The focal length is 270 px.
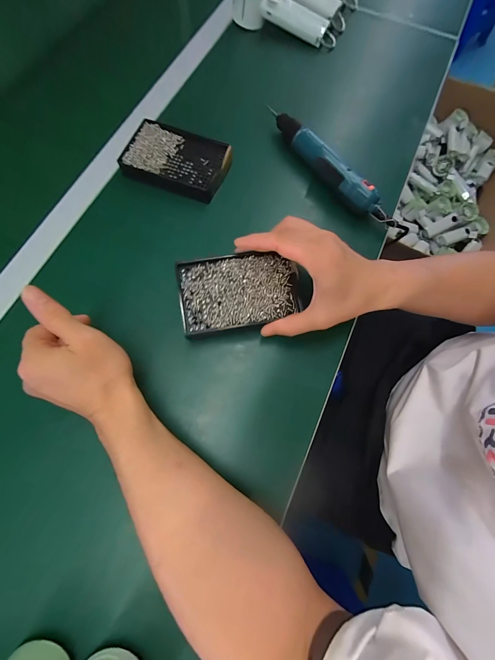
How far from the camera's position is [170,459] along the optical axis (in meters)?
0.235

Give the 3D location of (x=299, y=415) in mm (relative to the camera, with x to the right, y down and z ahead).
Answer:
(65, 107, 330)

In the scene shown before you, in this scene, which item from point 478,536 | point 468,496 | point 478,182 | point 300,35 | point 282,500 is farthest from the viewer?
point 478,182

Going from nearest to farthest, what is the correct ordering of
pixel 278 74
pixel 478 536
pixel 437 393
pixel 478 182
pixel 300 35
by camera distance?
pixel 478 536 < pixel 437 393 < pixel 300 35 < pixel 278 74 < pixel 478 182

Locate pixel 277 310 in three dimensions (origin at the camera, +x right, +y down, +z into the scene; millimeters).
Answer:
(34, -22, 306)

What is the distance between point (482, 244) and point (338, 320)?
977mm

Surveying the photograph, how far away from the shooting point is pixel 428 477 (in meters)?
0.264

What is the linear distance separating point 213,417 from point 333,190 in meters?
0.335

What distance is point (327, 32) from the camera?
18.31 inches

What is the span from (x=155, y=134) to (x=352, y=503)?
0.604 metres

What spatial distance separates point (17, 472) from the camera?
1.350 ft

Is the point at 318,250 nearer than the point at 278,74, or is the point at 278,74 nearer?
the point at 318,250

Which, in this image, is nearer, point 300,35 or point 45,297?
point 45,297

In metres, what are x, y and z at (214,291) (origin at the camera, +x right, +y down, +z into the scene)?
(-0.038, -0.044, 0.303)

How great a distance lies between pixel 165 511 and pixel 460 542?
0.217m

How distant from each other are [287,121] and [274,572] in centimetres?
54.1

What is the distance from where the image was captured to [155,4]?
925 mm

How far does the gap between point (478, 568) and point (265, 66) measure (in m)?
0.793

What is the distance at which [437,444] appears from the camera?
296mm

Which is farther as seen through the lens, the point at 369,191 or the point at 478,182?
the point at 478,182

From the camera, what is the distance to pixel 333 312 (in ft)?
0.899

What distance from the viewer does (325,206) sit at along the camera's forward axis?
0.385m

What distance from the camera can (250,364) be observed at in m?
0.323
